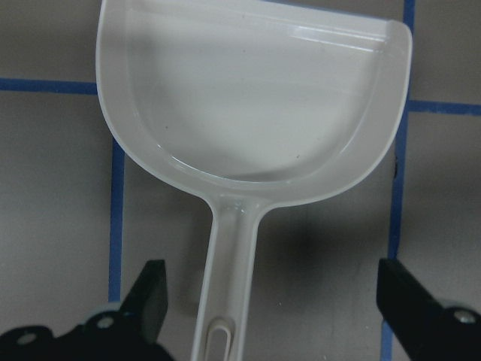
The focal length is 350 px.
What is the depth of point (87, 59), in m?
0.286
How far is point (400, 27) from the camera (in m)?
0.297
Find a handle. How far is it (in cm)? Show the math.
Pixel: (229, 267)
Edge pixels: (204, 277), (250, 283)
Size in the image = √((250 - 204)² + (283 - 277)²) = 46 px
Real size ≈ 3.2 cm
Distance = focal length · real size / size in the image = 350 · 3.2 / 46 = 24.3 cm
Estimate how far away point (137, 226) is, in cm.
29.4
